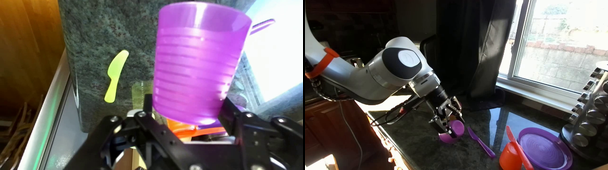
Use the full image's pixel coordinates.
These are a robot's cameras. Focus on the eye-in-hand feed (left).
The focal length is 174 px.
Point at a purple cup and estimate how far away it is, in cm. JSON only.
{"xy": [194, 63], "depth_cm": 11.8}
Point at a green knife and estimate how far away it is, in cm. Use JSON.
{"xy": [115, 75], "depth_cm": 32.4}
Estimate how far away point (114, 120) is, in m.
0.113
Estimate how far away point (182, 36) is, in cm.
11.5
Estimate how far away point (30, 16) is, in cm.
128.6
